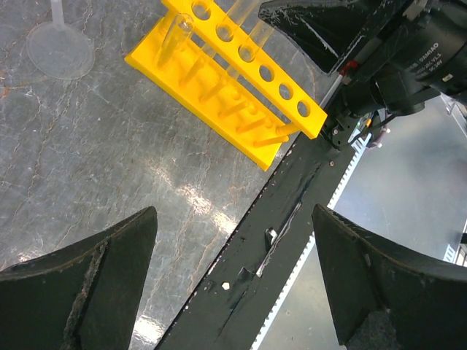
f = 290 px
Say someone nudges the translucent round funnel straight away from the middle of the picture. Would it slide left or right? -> Left.
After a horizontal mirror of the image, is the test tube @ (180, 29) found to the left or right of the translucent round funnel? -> Left.
